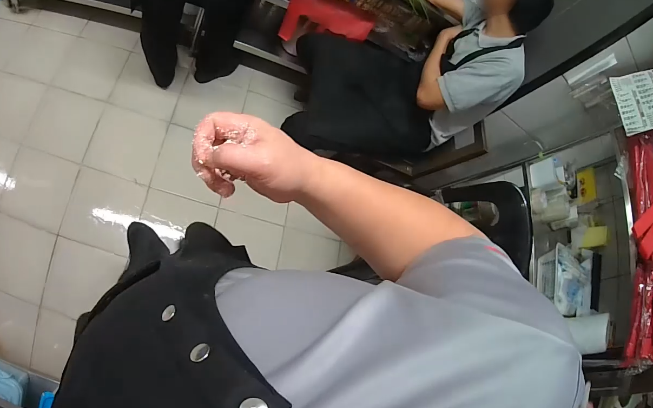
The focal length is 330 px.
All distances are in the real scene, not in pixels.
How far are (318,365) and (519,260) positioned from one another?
45.09 inches

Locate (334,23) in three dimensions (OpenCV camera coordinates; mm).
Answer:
(61, -700, 1174)

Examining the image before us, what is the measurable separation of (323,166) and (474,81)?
0.733m

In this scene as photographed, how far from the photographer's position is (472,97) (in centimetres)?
86.9

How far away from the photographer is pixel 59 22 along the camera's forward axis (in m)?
1.018

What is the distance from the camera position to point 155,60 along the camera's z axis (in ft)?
3.545

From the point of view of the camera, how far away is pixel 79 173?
101.3 centimetres

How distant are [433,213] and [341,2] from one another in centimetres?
105.5

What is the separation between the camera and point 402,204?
1.147 ft

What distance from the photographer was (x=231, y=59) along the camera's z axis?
130.1 centimetres

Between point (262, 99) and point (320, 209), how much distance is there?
1.296m

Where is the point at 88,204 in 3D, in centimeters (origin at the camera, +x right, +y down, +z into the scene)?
(-87.0, 1.9, 100.4)

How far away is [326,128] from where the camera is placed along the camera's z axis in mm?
1121

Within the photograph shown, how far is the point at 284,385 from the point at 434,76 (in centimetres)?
99.7

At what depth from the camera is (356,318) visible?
19.3 cm

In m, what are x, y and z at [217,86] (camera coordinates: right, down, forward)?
(-0.500, -0.555, 1.440)

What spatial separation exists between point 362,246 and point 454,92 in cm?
72.8

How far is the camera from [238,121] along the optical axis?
11.96 inches
